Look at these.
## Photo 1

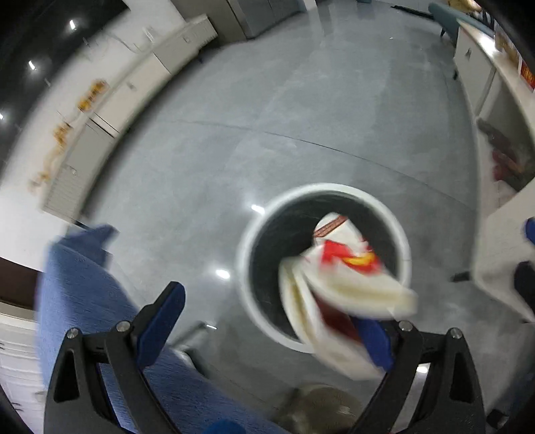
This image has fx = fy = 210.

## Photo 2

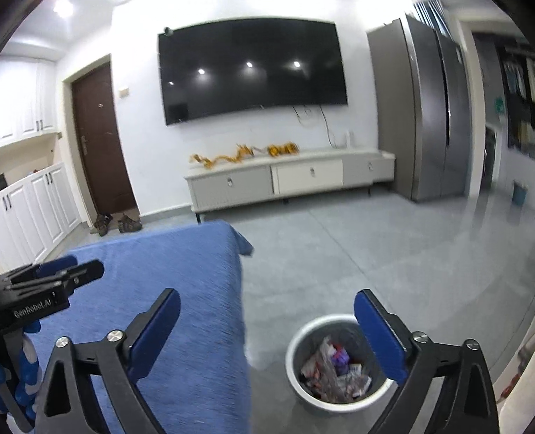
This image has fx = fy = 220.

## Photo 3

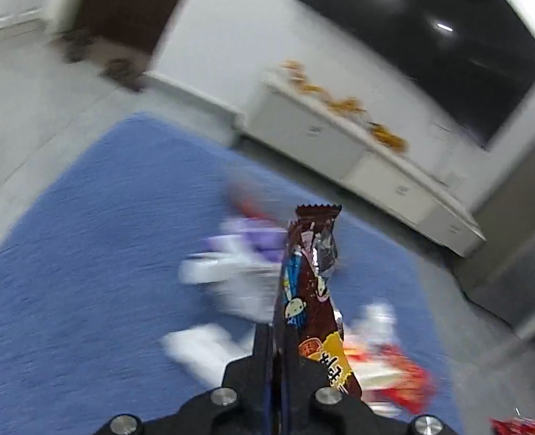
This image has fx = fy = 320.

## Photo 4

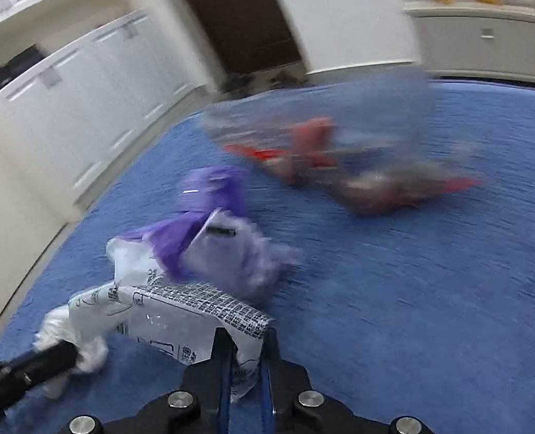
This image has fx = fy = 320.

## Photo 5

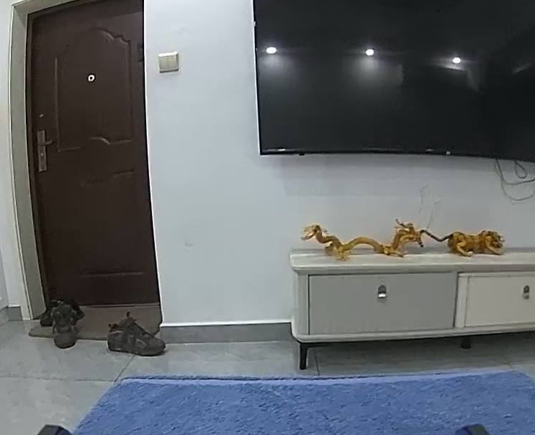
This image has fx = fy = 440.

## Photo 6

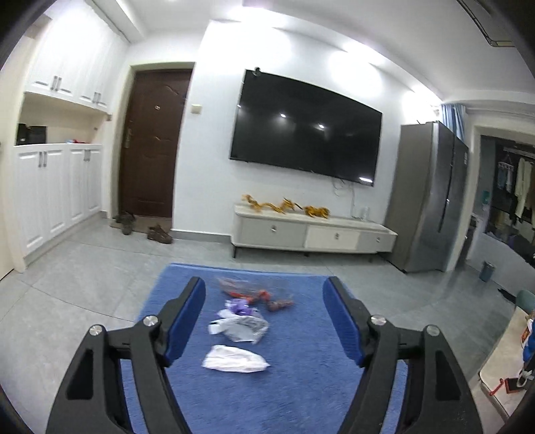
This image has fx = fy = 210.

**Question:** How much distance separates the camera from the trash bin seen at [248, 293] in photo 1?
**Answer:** It's roughly 28.8 cm from the lens.

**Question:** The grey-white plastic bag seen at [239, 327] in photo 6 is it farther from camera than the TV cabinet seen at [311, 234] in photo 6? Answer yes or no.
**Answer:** no

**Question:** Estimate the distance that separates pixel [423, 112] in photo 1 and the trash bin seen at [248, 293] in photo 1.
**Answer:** 89.2 cm or so.

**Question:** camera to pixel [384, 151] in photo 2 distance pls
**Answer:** Maybe 185.4 cm.

